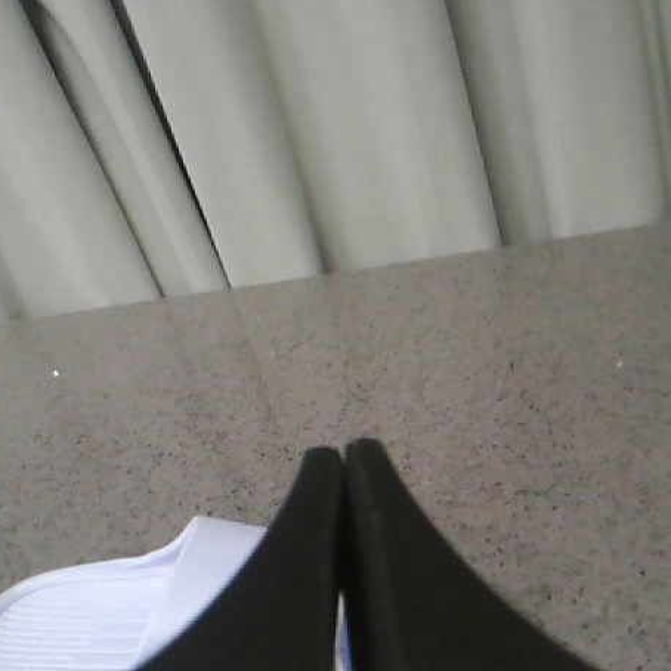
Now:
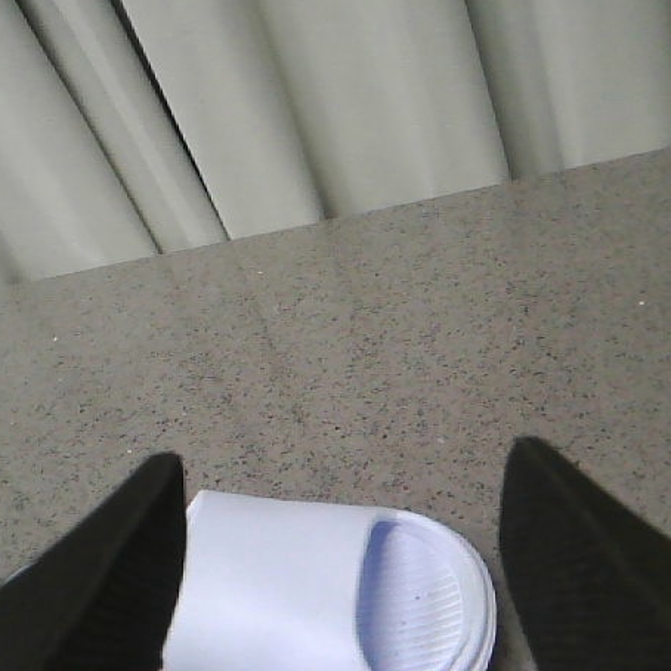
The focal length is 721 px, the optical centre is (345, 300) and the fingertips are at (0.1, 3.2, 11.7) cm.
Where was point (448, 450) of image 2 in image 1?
[433, 491]
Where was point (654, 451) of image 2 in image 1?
[626, 500]
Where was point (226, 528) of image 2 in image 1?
[219, 550]
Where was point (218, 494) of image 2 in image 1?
[211, 520]
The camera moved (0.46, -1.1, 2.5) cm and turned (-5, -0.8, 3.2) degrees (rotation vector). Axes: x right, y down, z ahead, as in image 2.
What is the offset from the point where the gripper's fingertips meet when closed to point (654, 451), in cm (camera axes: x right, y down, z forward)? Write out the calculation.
Same point in image 1: (626, 500)
Lens distortion: small
Corrected for the turn = (626, 500) rotated by (5, 0.8, -3.2) degrees = (641, 419)
Parallax in y = 419 - 451 = -32 px
Pixels from centre = 419 - 300 = 119 px
Depth = (focal length * move down - pixels from centre * move ahead) / parallax = (721 * (-1.1) - 119 * 2.5) / (-32) = (-793.1 - 297.5) / (-32) = -1090.6 / (-32) = 34.1 cm
Right of the camera ≈ 14.5 cm
Down from the camera ≈ 7.0 cm
From the fingertips = (right, down, depth) - fingertips = (14.5, 7.0, 34.1) - (0.1, 3.2, 11.7) = (14.4, 3.8, 22.4) cm
Would the fingertips close on that exact spot? no
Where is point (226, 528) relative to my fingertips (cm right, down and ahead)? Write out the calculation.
Same point in image 1: (219, 550)
Lens distortion: small
Corrected for the turn = (219, 550) rotated by (5, 0.8, -3.2) degrees = (245, 487)
Parallax in y = 487 - 528 = -41 px
Pixels from centre = 487 - 300 = 187 px
Depth = (focal length * move down - pixels from centre * move ahead) / parallax = (721 * (-1.1) - 187 * 2.5) / (-41) = (-793.1 - 467.5) / (-41) = -1260.6 / (-41) = 30.7 cm
Right of the camera = (x - centre x) * depth / focal length = (226 - 345) * 30.7 / 721 = -5.1 cm
Down from the camera = (y - centre y) * depth / focal length = (528 - 300) * 30.7 / 721 = 9.7 cm
From the fingertips = (right, down, depth) - fingertips = (-5.1, 9.7, 30.7) - (0.1, 3.2, 11.7) = (-5.2, 6.5, 19.0) cm
Would the fingertips close on that exact spot? no
